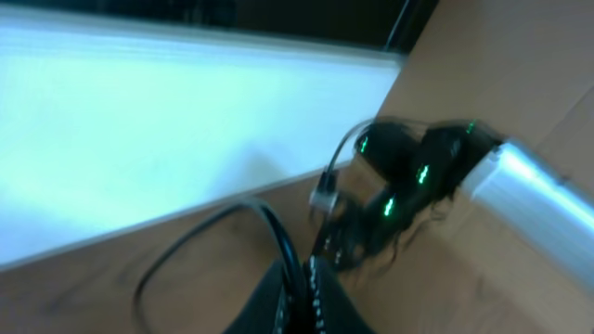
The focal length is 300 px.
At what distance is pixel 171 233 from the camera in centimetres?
61.6

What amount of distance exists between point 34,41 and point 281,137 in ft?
1.605

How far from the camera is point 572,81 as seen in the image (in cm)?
66.4

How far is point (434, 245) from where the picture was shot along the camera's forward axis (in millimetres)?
887

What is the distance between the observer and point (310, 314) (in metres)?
0.077

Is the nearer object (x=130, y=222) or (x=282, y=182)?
(x=130, y=222)

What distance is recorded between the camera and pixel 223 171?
2.235ft

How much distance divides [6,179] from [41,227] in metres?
0.110

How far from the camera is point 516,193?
29.1 centimetres

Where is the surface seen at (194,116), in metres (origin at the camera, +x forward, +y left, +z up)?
(0.537, 0.187, 0.091)

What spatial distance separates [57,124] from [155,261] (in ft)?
0.943

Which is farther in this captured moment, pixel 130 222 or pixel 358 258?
pixel 130 222

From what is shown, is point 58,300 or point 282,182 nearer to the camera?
point 58,300

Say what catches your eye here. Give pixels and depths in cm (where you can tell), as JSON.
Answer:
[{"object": "black cable", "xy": [277, 231]}, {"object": "pale plug", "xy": [324, 197], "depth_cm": 42.9}]

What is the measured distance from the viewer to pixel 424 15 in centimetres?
86.7

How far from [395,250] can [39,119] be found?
2.580ft

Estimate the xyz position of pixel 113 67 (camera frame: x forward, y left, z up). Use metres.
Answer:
(0.404, 0.250, 0.135)

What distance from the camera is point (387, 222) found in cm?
37.9
